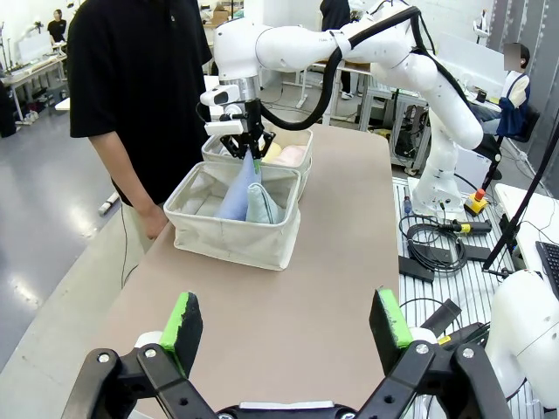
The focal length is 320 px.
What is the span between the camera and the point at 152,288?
0.637 meters

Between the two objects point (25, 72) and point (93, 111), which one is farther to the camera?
point (25, 72)

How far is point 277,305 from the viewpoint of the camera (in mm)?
631

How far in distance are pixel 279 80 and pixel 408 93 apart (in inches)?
113.46

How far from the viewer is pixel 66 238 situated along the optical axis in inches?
74.32

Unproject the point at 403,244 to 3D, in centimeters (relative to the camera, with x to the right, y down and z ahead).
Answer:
(40.7, 10.3, 98.0)

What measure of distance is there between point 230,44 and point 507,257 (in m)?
1.113

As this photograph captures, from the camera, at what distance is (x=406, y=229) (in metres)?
1.038

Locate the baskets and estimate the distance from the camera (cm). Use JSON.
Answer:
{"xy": [234, 241], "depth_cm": 66.7}

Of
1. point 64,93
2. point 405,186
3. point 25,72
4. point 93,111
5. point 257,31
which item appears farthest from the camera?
point 64,93

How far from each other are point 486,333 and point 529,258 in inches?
15.28

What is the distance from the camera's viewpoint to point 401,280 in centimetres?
86.7

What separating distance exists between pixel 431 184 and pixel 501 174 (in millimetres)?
2772

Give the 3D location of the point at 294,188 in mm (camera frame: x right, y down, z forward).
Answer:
(40, -60, 780)

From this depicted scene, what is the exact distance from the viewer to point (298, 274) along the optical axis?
0.693 meters

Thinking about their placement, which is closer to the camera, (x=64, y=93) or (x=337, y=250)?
(x=337, y=250)

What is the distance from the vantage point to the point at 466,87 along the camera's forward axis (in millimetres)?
2173

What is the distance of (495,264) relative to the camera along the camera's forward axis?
904 mm
